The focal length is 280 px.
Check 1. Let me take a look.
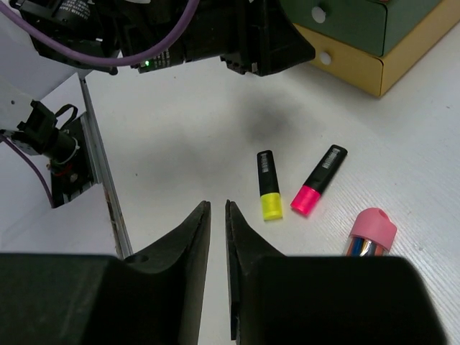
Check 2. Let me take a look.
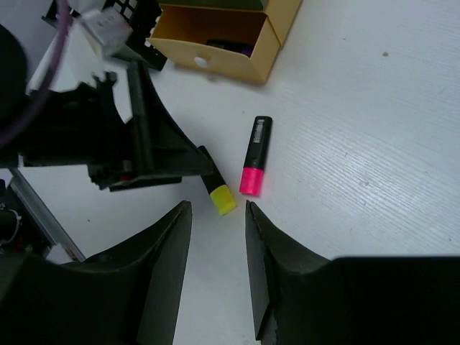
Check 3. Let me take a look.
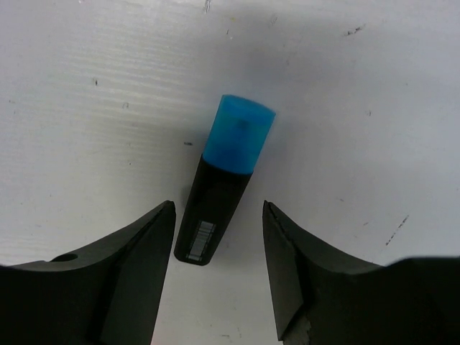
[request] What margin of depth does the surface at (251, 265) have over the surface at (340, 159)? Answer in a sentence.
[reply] The distance from the camera to the surface at (251, 265) exceeds that to the surface at (340, 159) by 4.0 centimeters.
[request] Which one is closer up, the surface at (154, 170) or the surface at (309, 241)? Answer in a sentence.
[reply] Of the surface at (154, 170) and the surface at (309, 241), the lower depth value goes to the surface at (309, 241).
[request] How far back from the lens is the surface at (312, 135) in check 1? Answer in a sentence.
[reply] The depth of the surface at (312, 135) in check 1 is 41.5 centimeters.
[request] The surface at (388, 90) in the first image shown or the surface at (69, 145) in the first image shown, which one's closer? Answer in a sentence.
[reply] Between the surface at (69, 145) in the first image shown and the surface at (388, 90) in the first image shown, the one closer to the camera is the surface at (388, 90) in the first image shown.
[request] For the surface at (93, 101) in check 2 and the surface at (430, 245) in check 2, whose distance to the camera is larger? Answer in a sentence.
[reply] Between the surface at (93, 101) in check 2 and the surface at (430, 245) in check 2, the one lying at greater depth is the surface at (430, 245) in check 2.
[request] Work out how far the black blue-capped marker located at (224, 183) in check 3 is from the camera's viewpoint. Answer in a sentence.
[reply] Relative to the camera, the black blue-capped marker located at (224, 183) in check 3 sits at a depth of 14.1 centimeters.
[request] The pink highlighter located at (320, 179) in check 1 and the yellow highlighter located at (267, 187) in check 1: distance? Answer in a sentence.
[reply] The distance separating the pink highlighter located at (320, 179) in check 1 and the yellow highlighter located at (267, 187) in check 1 is roughly 7.0 centimeters.
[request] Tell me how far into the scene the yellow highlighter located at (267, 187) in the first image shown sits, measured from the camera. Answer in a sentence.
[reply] The distance between the camera and the yellow highlighter located at (267, 187) in the first image shown comes out to 38.9 centimeters.
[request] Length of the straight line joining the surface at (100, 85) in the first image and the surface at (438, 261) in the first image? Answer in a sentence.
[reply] As the crow flies, the surface at (100, 85) in the first image to the surface at (438, 261) in the first image is 76.3 centimeters.
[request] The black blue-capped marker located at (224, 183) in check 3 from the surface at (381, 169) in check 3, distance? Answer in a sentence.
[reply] The straight-line distance between the black blue-capped marker located at (224, 183) in check 3 and the surface at (381, 169) in check 3 is 9.1 centimeters.
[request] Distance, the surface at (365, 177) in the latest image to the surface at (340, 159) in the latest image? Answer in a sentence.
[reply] The distance separating the surface at (365, 177) in the latest image and the surface at (340, 159) in the latest image is roughly 2.1 centimeters.
